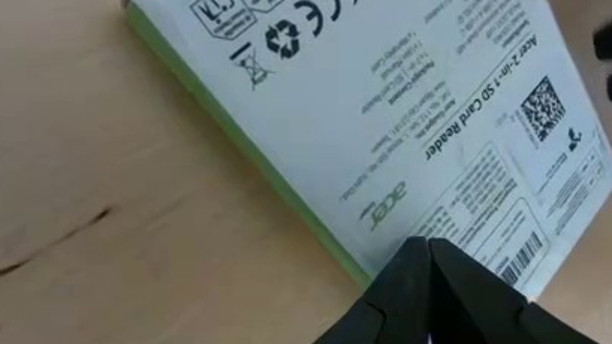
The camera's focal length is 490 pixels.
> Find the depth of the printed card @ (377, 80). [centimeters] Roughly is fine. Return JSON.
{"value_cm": 10}
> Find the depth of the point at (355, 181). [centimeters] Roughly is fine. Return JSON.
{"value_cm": 10}
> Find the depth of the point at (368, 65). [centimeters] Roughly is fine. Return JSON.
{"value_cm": 10}
